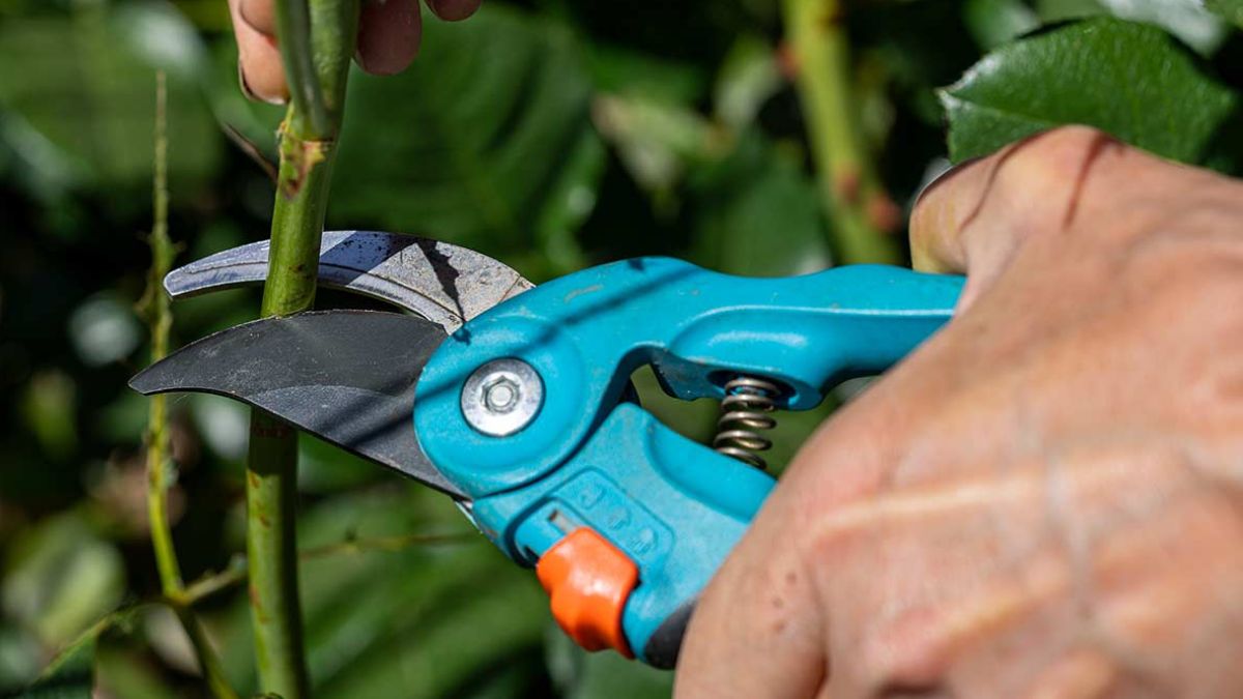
Please tell me how long the orange safety lock at x=588, y=588 is. 2.2cm
What would you say the width of the pruning shears at x=559, y=400 is? 5.8cm
Quick check: width of the blade pivot bolt at x=502, y=397? 1.4cm
What would you say the width of the metal spring at x=746, y=419 is? 0.9cm
